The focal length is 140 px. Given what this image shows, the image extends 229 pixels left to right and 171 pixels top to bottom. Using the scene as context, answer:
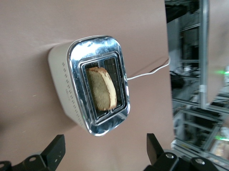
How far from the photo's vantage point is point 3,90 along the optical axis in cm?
36.1

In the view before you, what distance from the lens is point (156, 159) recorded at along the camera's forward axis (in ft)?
0.374

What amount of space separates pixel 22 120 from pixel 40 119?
0.164 ft

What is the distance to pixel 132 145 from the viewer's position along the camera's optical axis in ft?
2.433

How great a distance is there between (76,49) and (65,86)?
4.06 inches

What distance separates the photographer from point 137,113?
28.62 inches

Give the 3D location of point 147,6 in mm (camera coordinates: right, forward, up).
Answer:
(155, 660, 382)

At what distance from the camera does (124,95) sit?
40.1 centimetres

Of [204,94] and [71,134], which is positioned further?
[204,94]

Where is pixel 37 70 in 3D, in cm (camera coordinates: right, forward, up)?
(-22.9, 40.6, 4.5)

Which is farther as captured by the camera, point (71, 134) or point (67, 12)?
point (71, 134)

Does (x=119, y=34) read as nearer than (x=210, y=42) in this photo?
Yes

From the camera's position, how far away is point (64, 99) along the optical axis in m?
0.402

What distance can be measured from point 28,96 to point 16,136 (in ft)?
0.392

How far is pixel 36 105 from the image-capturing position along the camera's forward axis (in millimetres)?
415

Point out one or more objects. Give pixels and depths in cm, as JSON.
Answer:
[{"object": "bread", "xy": [101, 88], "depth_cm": 31.6}, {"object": "toaster", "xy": [79, 83], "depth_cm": 30.4}]

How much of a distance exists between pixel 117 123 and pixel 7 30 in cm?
38.0

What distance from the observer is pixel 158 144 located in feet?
0.401
